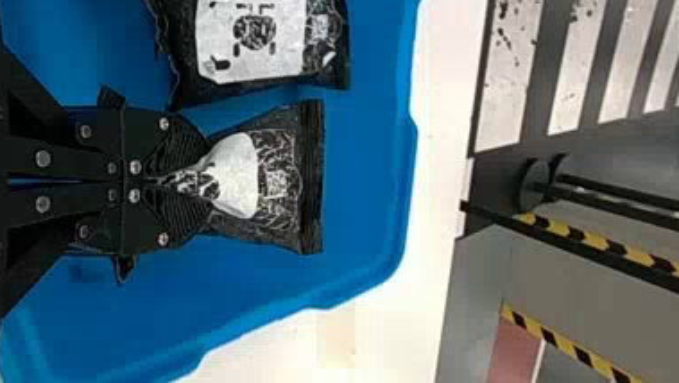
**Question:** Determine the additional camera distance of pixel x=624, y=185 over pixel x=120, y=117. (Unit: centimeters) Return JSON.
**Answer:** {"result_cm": 337}

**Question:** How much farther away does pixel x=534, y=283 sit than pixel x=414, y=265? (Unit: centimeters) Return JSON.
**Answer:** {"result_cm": 189}

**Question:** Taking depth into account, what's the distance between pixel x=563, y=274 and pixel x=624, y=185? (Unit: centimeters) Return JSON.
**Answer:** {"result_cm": 193}

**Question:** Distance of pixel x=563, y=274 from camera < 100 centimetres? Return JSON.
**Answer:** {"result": false}

